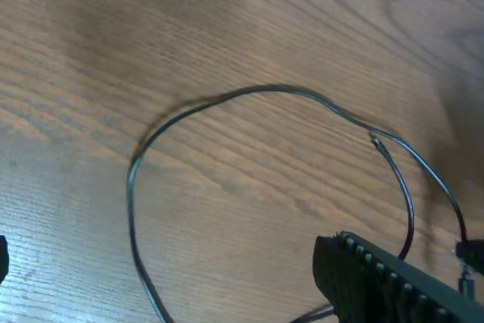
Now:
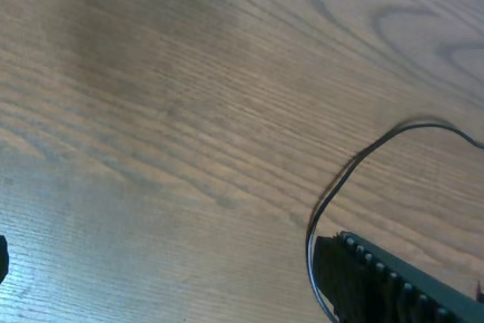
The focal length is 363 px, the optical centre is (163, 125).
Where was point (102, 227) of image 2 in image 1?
[107, 211]
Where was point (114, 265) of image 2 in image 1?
[118, 249]
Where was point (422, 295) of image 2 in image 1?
on the gripper
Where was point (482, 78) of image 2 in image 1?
out of view
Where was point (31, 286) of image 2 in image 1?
[36, 269]
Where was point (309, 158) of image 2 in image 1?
[316, 144]
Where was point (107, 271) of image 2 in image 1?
[111, 254]
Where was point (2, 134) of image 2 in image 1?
[6, 116]
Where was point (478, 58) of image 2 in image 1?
out of view
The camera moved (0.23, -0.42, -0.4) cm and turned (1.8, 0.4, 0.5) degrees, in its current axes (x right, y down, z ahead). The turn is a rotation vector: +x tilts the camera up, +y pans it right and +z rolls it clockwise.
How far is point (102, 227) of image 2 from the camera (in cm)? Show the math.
Same point in image 1: (107, 211)
Lens distortion: small
With the camera's turn undone = (107, 211) rotated by (-1.8, -0.4, -0.5) degrees = (105, 224)
Parallax in x = 105 - 102 = 3 px, too small to triangulate
Depth by eye ~ 31.4 cm
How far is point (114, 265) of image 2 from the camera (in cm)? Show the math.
Same point in image 1: (118, 249)
Lens distortion: small
With the camera's turn undone = (118, 249) rotated by (-1.8, -0.4, -0.5) degrees = (116, 262)
Parallax in y = 262 - 265 = -3 px, too small to triangulate
Depth by eye ~ 31.4 cm
